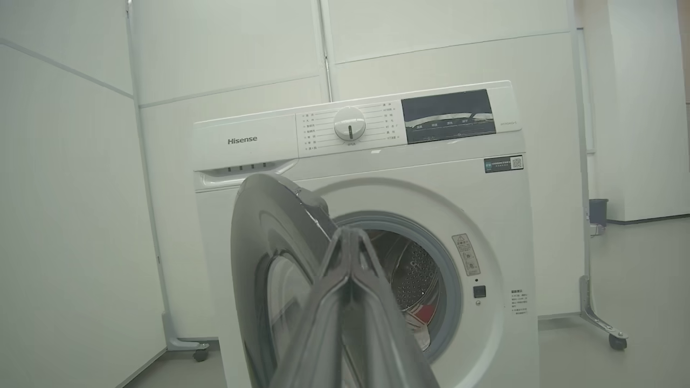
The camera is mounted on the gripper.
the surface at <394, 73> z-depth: 998 mm
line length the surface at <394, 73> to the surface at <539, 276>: 977 mm
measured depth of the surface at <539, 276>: 1032 mm
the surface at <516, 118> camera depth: 431 mm
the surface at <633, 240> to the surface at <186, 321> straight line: 3235 mm
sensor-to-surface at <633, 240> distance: 2079 mm
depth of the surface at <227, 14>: 1047 mm
